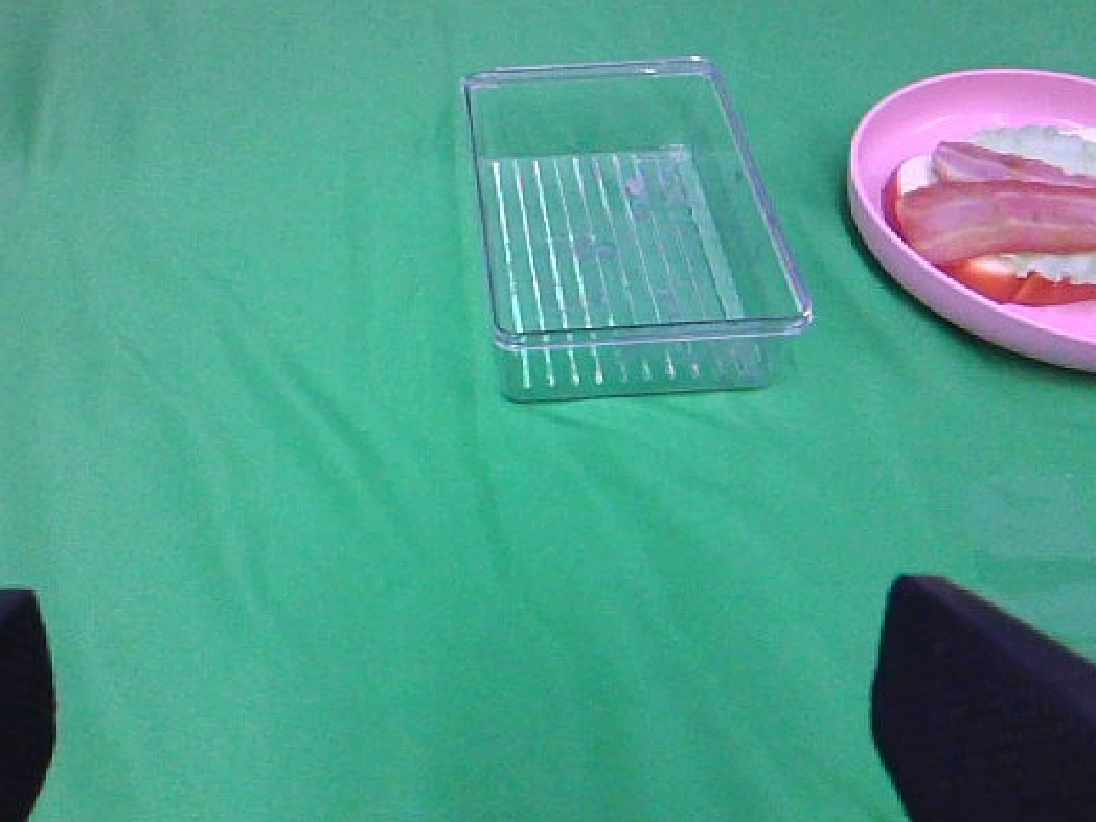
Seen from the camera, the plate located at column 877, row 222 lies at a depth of 0.49 meters.
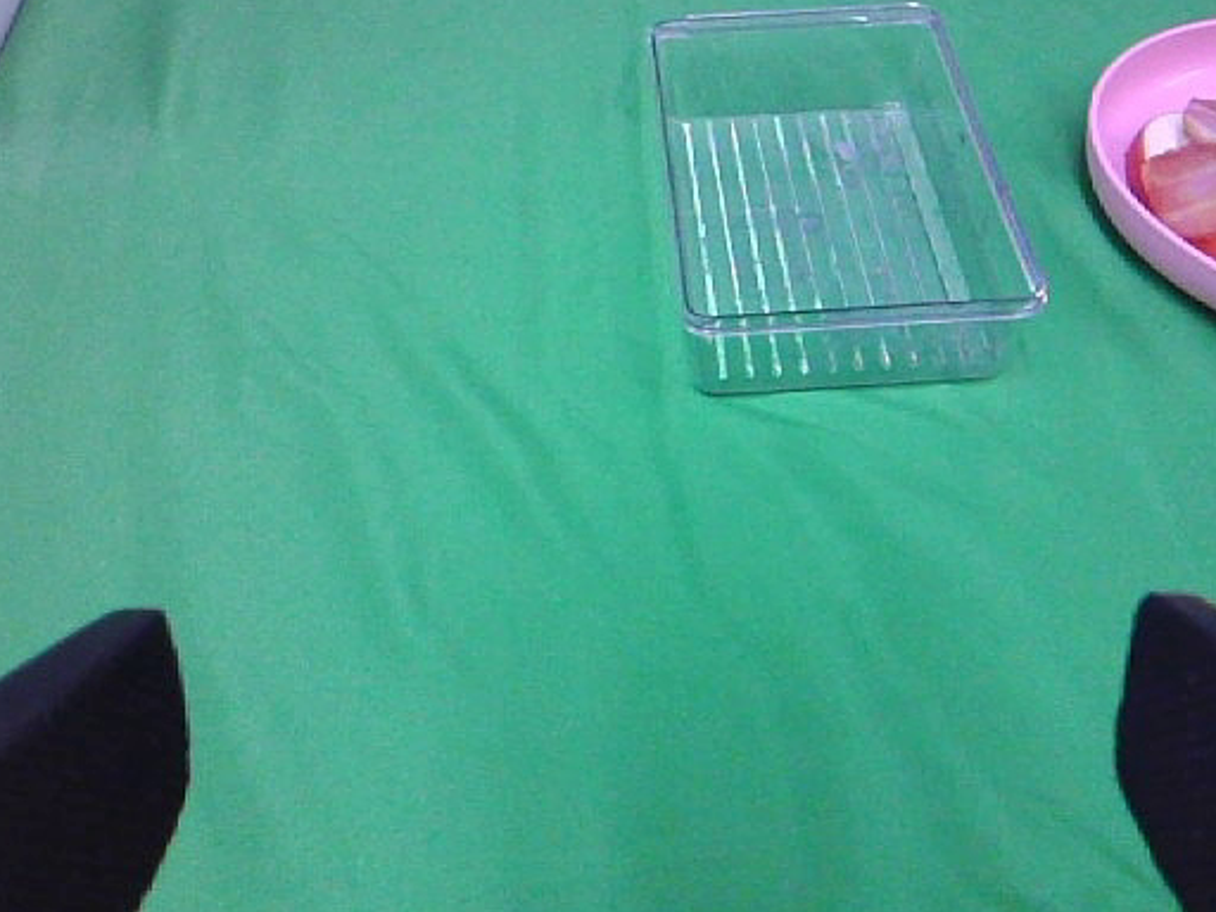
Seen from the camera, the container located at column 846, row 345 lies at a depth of 0.46 meters.
